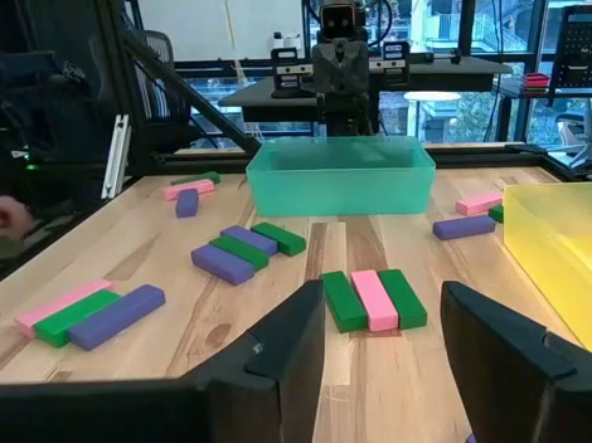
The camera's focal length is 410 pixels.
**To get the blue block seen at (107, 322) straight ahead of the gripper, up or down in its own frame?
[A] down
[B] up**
A

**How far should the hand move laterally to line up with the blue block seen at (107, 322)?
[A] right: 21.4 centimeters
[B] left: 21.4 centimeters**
B

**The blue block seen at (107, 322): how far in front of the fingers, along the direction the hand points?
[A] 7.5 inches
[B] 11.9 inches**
A

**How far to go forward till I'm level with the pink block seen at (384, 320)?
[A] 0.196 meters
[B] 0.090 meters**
A

